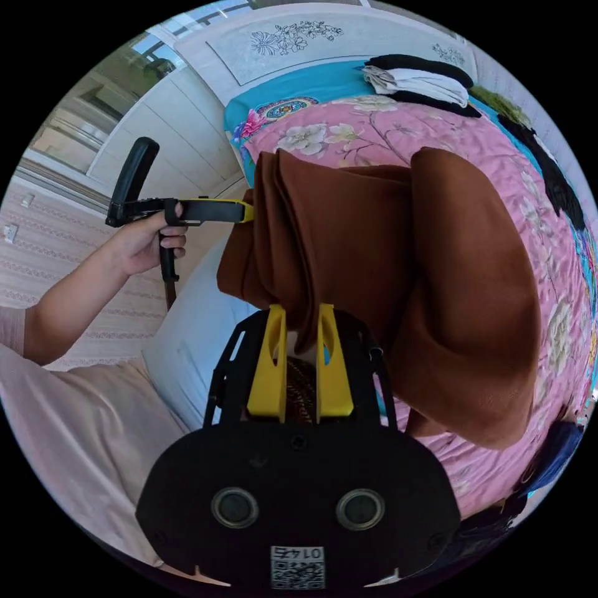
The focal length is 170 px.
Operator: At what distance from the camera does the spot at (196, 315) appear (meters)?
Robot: 0.228
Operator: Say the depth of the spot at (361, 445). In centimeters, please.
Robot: 4.2
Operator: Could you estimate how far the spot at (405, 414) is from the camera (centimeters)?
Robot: 18.2
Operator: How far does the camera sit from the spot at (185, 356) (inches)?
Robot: 8.5
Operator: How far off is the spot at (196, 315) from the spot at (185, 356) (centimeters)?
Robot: 6.3
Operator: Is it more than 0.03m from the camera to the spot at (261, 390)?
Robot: yes
